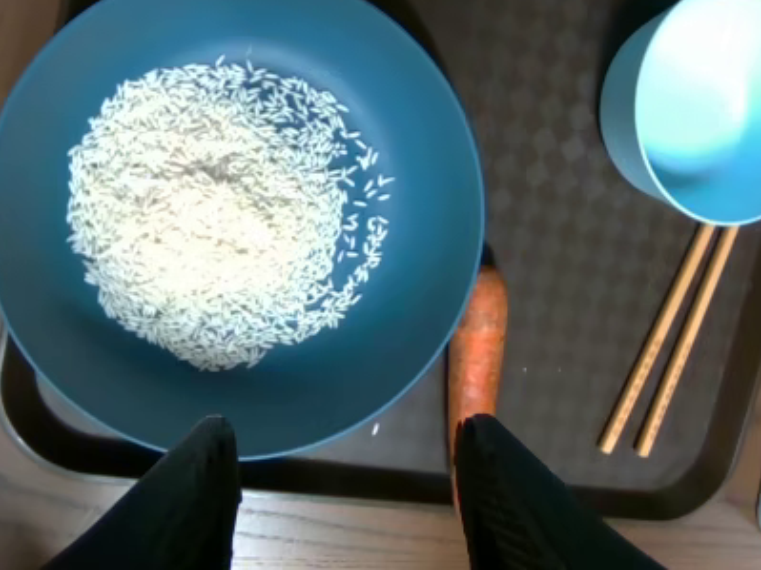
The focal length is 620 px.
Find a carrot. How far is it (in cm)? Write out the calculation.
Location: (477, 344)
Endpoints: (449, 361), (500, 367)
Span in pixels = √((500 − 449)² + (367 − 361)²) = 51 px
Physical span ≈ 2.6 cm
Depth = focal length × physical span / span in pixels = 620 × 2.6 / 51 = 31.6 cm
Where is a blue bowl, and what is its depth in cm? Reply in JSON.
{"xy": [269, 16], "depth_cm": 26.8}
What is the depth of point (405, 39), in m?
0.261
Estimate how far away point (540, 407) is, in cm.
34.8
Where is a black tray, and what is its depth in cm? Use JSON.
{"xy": [523, 4], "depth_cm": 31.5}
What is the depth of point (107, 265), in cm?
28.5
